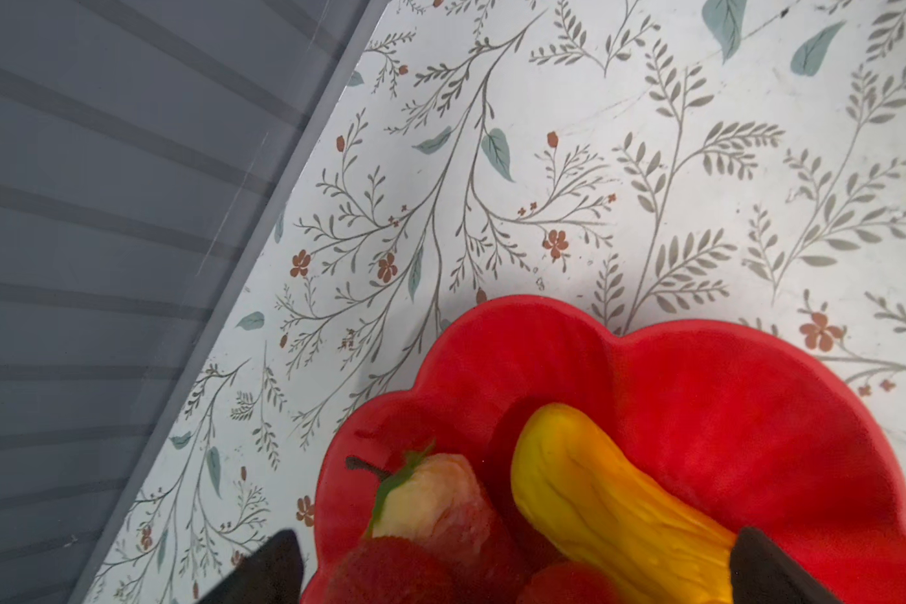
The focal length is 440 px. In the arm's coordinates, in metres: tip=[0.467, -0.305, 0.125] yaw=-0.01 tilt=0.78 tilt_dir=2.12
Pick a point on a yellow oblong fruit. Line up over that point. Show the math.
Yellow oblong fruit: pixel (611, 507)
Going straight down, the gripper lands at: (604, 488)
Error right in the picture: about 0.003 m
Error up in the picture: about -0.005 m
Picture right, in the arm's axes = (cos(yaw), sin(yaw)) = (cos(-0.01), sin(-0.01)) = (1.000, -0.010)
Picture up, in the arm's axes = (-sin(yaw), cos(yaw)) = (0.010, 1.000)
Move = error right * picture right + error up * picture up = 0.003 * (1.000, -0.010) + (-0.005) * (0.010, 1.000) = (0.003, -0.005) m
New position = tip + move = (0.467, -0.305) + (0.003, -0.005) = (0.470, -0.310) m
Distance to move = sqrt(0.003^2 + (-0.005)^2) = 0.006 m
Already lined up (within 0.02 m)? 0.006 < 0.02, so yes
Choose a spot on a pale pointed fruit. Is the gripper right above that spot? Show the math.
Pale pointed fruit: pixel (430, 507)
Going straight down, the gripper lands at: (604, 488)
Error right in the picture: about -0.063 m
Error up in the picture: about -0.009 m
Picture right, in the arm's axes = (cos(yaw), sin(yaw)) = (cos(-0.01), sin(-0.01)) = (1.000, -0.010)
Picture up, in the arm's axes = (-sin(yaw), cos(yaw)) = (0.010, 1.000)
Move = error right * picture right + error up * picture up = -0.063 * (1.000, -0.010) + (-0.009) * (0.010, 1.000) = (-0.063, -0.008) m
New position = tip + move = (0.467, -0.305) + (-0.063, -0.008) = (0.404, -0.313) m
Distance to move = sqrt((-0.063)^2 + (-0.008)^2) = 0.064 m
Lined up (within 0.02 m)? 0.064 >= 0.02, so no
